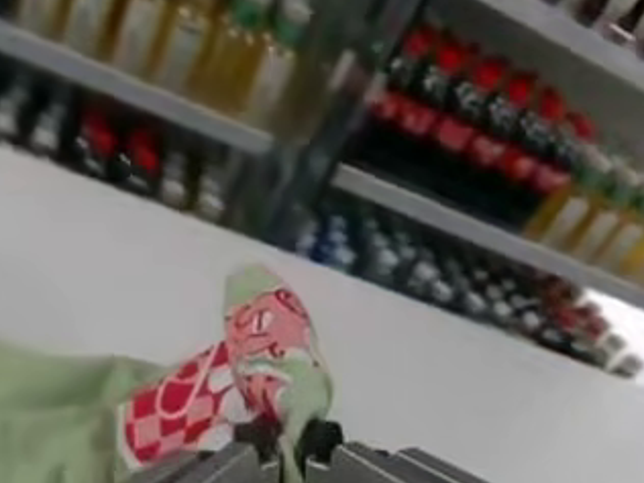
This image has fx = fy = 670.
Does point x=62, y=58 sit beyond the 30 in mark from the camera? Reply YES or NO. YES
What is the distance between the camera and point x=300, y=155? 39.7 in, roughly.
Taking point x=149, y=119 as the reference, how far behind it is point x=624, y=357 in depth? Something like 12.4 in.
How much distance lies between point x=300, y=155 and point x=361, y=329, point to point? Around 20.0 in, point to point.
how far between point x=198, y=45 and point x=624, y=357 Around 43.8 in, point to point.
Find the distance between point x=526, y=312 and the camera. Close to 55.1 in.
